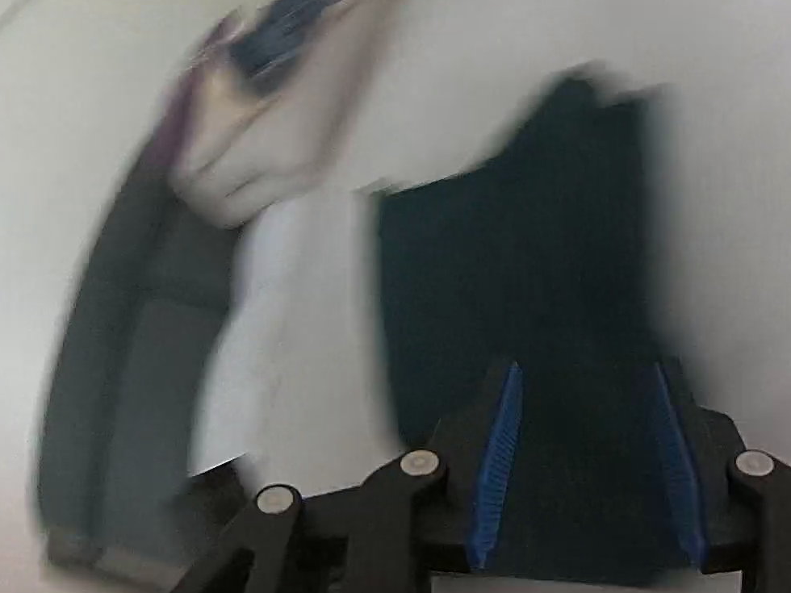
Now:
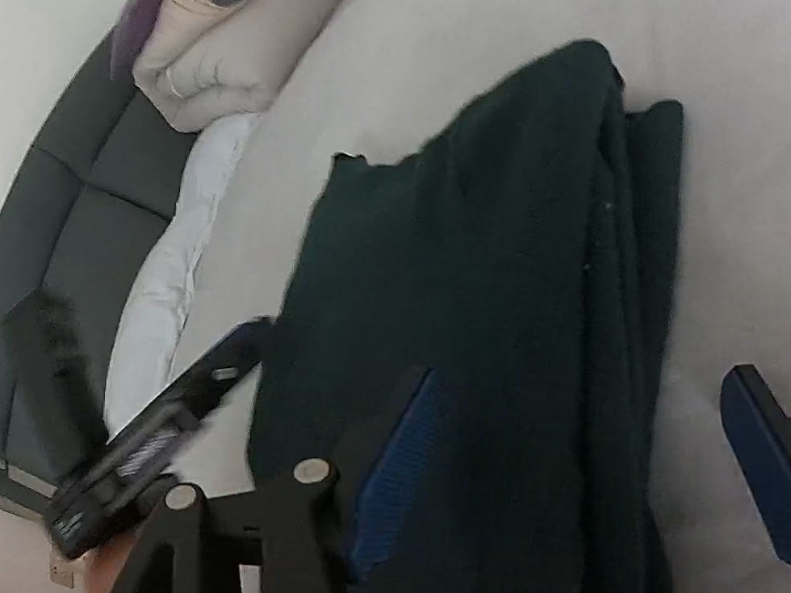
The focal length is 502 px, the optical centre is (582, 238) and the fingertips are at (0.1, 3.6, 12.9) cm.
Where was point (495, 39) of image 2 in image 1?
[508, 90]
